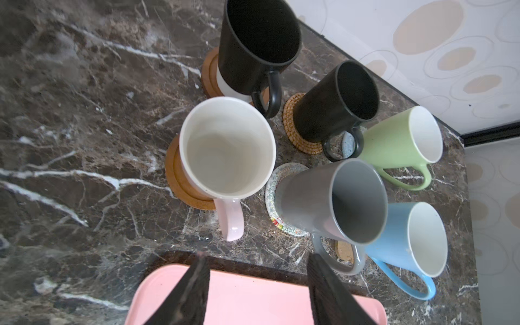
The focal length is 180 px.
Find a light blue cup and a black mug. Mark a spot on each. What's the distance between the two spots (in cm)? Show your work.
Light blue cup: pixel (421, 227), depth ≈ 26.0 cm
Black mug: pixel (340, 104), depth ≈ 22.5 cm
Difference in the image plane ≈ 20.4 cm
Depth difference = 26.0 - 22.5 = 3.5 cm
Total distance = √(difference in the image plane² + depth difference²) = √(20.4² + 3.5²) = 20.7 cm
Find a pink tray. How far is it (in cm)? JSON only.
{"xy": [259, 300], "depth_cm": 24.0}
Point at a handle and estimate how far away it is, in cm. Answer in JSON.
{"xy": [416, 293], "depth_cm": 24.3}
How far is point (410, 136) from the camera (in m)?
0.254
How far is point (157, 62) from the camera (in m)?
0.248
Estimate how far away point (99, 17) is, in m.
0.230
